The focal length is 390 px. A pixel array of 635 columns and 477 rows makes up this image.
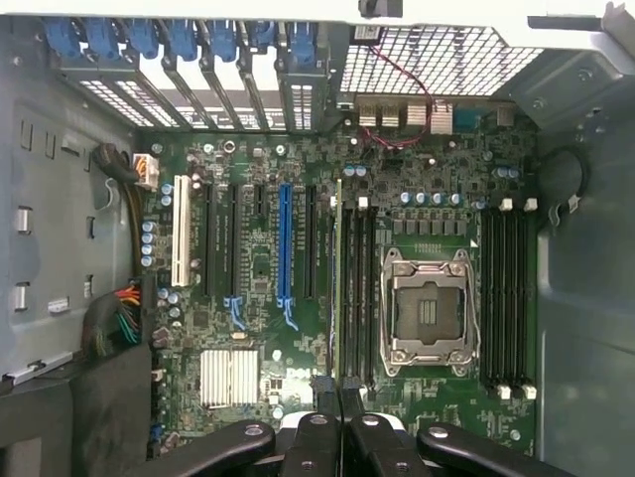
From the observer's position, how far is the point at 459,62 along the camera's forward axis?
0.236 meters

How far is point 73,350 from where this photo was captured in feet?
0.777

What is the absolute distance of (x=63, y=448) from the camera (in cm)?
19.3

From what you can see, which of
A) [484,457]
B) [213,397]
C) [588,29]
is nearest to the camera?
[484,457]

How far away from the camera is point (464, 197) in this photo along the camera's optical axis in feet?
1.056

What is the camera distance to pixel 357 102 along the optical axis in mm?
297

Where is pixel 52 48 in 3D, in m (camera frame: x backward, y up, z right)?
(-0.203, 0.102, -0.139)

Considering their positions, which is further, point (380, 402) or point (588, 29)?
point (380, 402)

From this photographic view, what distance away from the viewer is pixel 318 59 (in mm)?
210

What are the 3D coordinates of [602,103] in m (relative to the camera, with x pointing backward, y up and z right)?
(-0.227, 0.082, 0.168)

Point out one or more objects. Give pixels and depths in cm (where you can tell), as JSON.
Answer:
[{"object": "processor socket", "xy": [429, 313], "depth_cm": 31.6}, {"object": "ram", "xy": [339, 288]}]

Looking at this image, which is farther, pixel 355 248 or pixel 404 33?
pixel 355 248

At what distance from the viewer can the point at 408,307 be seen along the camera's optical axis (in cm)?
31.5

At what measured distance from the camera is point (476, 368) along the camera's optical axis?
0.318m

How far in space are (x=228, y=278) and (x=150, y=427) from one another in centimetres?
12.4

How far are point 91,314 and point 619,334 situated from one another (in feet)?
1.078

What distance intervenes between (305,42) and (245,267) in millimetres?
178

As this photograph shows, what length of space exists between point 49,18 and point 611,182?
1.083ft
